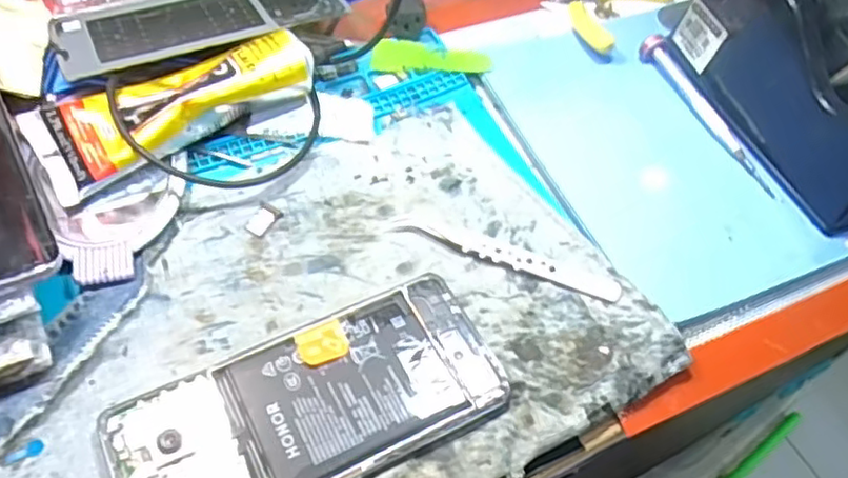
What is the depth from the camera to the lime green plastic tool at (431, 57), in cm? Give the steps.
Opposite edges: (370, 58), (491, 59)
Real size across the view ≈ 7.2 cm
Size in pixels = √((491 − 370)² + (59 − 58)²) = 121 px
Focal length ≈ 690 px
Distance from the camera = focal length × real size / size in pixels = 690 × 7.2 / 121 = 41.1 cm
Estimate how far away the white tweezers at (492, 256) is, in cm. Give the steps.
Opposite edges: (404, 224), (621, 296)
Real size across the view ≈ 11.4 cm
Size in pixels = √((621 − 404)² + (296 − 224)²) = 229 px
Distance from the camera = focal length × real size / size in pixels = 690 × 11.4 / 229 = 34.3 cm
